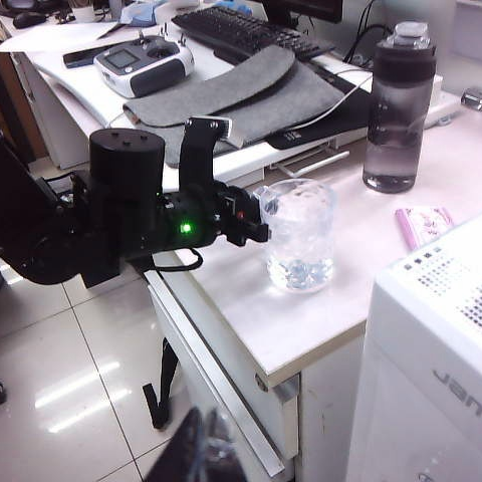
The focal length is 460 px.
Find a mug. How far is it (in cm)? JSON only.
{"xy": [300, 236], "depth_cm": 44.2}
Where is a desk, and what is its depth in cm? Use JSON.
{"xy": [337, 292], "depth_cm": 48.4}
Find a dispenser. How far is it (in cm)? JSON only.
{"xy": [462, 372], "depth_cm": 18.5}
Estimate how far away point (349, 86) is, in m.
0.702
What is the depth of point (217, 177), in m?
0.585
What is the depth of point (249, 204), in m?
0.471
